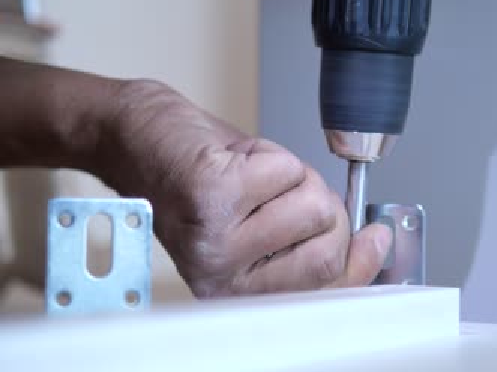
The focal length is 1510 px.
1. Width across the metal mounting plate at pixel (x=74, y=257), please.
4.0 cm
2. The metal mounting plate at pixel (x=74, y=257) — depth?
55.6 cm
